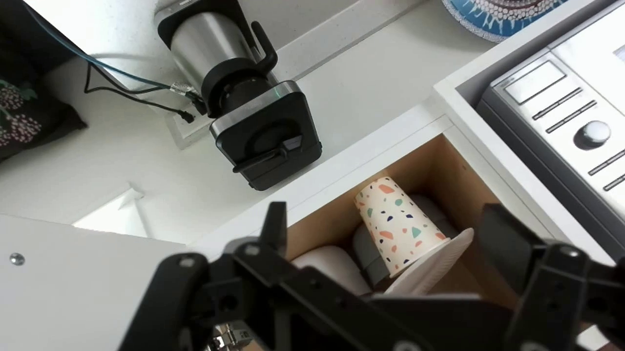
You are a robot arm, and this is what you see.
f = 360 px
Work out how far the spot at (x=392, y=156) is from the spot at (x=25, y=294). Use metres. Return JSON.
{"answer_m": 0.375}

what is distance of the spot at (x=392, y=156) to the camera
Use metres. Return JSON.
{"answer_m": 0.453}

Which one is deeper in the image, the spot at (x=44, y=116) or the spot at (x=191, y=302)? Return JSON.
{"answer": "spot at (x=44, y=116)"}

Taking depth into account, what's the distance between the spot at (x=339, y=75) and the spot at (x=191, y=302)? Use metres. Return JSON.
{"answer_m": 0.880}

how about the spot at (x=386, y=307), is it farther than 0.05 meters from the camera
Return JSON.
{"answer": true}

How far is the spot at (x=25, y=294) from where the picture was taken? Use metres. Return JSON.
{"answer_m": 0.234}

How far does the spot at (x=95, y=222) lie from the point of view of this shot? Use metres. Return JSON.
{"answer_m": 0.900}

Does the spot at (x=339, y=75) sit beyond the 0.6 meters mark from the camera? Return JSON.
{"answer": true}

